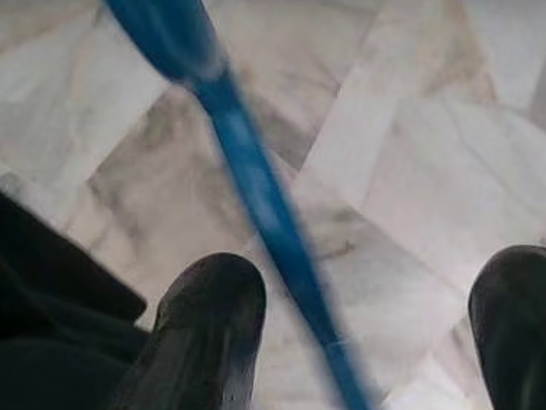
The spot at x=68, y=135 lies at roughly 100.4 centimeters from the camera.
The depth of the spot at x=241, y=189 is 10.5 centimeters.
Looking through the camera, the spot at x=545, y=145 is about 86.4 centimeters away.
